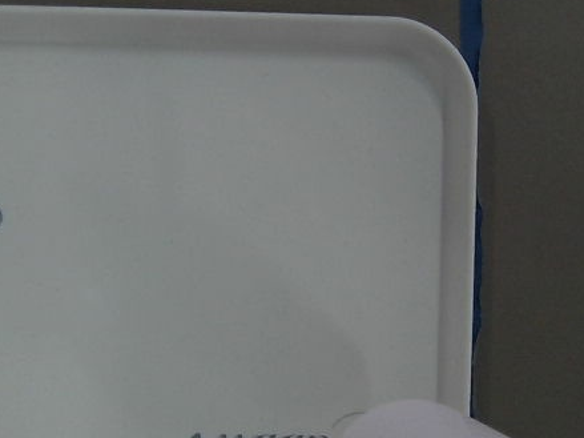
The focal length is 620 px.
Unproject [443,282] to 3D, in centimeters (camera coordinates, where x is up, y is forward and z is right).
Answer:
(-2.7, 25.7, 6.3)

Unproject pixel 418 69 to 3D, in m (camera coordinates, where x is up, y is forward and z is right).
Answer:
(0.061, 0.259, 0.052)

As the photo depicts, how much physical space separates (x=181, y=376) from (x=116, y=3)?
15.5 cm

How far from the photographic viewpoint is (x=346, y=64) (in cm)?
25.9

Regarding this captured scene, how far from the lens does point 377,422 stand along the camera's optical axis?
18.6 centimetres

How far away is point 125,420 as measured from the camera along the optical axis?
0.250 metres

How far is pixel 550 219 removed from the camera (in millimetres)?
262

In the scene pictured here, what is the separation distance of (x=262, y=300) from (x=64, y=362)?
0.085m

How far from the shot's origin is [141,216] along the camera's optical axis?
25.3 centimetres

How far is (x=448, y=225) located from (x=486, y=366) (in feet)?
0.204

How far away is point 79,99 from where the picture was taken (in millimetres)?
254

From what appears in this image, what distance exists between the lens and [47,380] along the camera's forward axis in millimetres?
250

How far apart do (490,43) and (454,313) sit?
0.374ft

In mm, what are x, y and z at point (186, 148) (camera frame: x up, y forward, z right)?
(29, 255, -43)

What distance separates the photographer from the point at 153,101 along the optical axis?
0.255m

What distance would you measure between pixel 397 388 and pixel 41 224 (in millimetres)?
161

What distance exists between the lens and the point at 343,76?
0.259 meters

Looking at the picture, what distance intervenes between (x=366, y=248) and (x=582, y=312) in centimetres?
9.6
